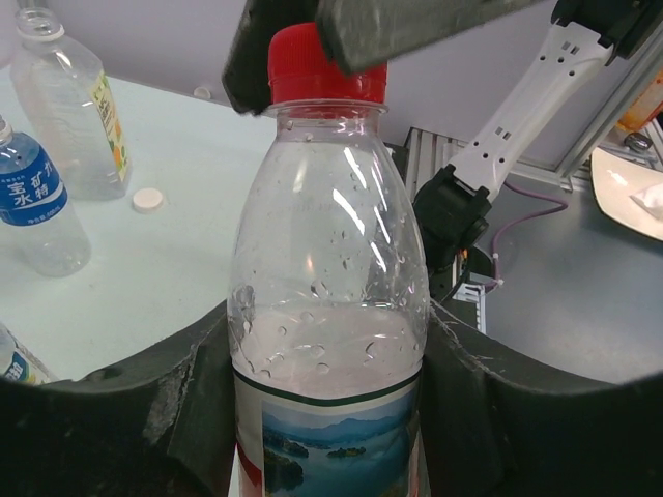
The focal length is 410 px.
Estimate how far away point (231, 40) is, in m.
0.717
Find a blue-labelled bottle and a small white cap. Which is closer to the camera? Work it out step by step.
Blue-labelled bottle: pixel (49, 235), depth ≈ 43.0 cm
Small white cap: pixel (148, 199), depth ≈ 56.4 cm
Depths: 43.0 < 56.4
Closer: blue-labelled bottle
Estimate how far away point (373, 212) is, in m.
0.102
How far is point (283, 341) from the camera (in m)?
0.097
